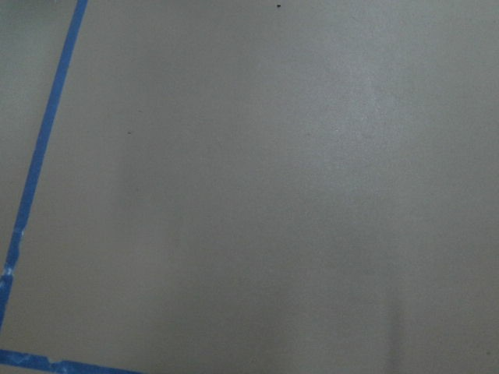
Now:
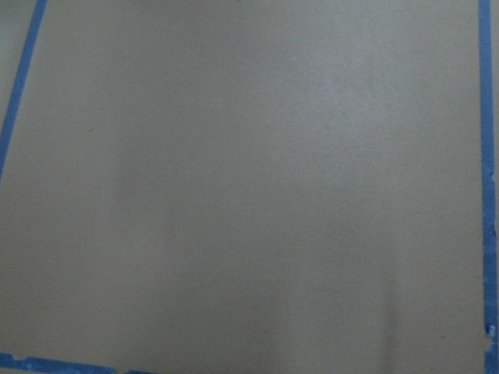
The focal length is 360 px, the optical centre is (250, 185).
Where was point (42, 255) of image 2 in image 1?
[79, 257]
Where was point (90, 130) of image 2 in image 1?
[129, 132]
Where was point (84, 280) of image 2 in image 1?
[121, 284]
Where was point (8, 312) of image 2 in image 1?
[44, 314]
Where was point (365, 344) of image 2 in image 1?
[408, 356]
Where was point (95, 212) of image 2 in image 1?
[133, 215]
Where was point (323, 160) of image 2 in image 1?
[364, 168]
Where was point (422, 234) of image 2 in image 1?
[466, 245]
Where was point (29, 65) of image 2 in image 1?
[68, 66]
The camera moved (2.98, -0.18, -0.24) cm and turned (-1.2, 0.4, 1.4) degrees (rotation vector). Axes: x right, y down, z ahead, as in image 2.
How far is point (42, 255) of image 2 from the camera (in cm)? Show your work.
Match in image 1: (79, 257)
Lens distortion: small
Without the rotation = (79, 257) rotated by (1.2, -0.4, -1.4) degrees = (78, 254)
Shift in x = 78 - 42 = 36 px
Pixels from centre = 78 - 250 = -172 px
Depth = (focal length * move right - pixels from centre * move ahead) / shift = (360 * 2.98 - (-172) * (-0.24)) / 36 = (1072.8 - 41.28) / 36 = 1031.52 / 36 = 28.7 cm
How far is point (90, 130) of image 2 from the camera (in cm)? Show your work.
Match in image 1: (129, 132)
Lens distortion: small
Without the rotation = (129, 132) rotated by (1.2, -0.4, -1.4) degrees = (124, 127)
Shift in x = 124 - 90 = 34 px
Pixels from centre = 124 - 250 = -126 px
Depth = (focal length * move right - pixels from centre * move ahead) / shift = (360 * 2.98 - (-126) * (-0.24)) / 34 = (1072.8 - 30.24) / 34 = 1042.56 / 34 = 30.7 cm
